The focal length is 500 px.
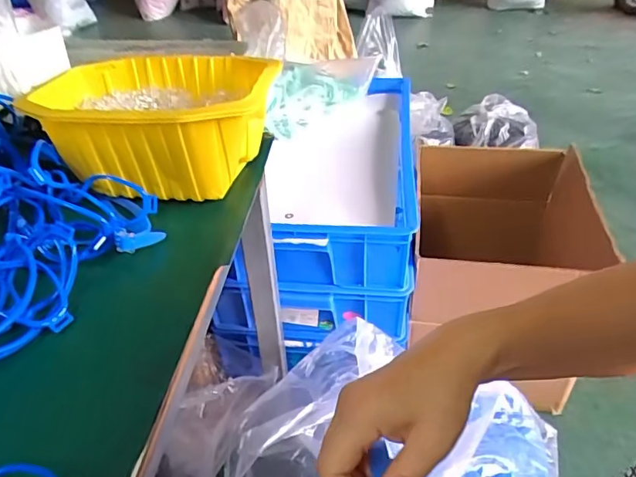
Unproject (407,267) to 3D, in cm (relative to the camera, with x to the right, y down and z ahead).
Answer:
(15.4, 5.0, 85.7)

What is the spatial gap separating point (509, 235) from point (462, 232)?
0.133 metres

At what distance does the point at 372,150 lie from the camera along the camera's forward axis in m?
1.267

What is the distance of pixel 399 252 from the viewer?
0.844 metres

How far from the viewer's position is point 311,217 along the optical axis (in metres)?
1.382

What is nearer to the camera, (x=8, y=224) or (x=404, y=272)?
(x=8, y=224)

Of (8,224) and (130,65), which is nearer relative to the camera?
(8,224)

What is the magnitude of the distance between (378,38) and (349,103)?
1.019 m

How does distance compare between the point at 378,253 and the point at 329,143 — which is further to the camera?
the point at 329,143

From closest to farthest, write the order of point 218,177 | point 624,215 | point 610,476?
point 218,177
point 610,476
point 624,215

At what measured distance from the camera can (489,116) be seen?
5.863 ft

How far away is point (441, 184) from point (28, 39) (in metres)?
1.020

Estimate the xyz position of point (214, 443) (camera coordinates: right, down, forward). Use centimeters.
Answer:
(-19.2, 38.2, 92.6)

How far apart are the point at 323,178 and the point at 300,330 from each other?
0.462m

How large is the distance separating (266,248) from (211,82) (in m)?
0.285

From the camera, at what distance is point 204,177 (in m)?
0.512

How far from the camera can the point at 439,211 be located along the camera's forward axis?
4.683 ft

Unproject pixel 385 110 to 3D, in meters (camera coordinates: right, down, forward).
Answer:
(0.168, -0.317, 1.233)

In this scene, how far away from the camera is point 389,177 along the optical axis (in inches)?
52.95

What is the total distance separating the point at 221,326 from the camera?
3.287 feet

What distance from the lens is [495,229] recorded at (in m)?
1.447

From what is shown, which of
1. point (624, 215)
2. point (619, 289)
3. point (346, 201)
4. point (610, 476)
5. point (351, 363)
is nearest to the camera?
point (619, 289)

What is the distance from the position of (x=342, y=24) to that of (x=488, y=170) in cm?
91.2
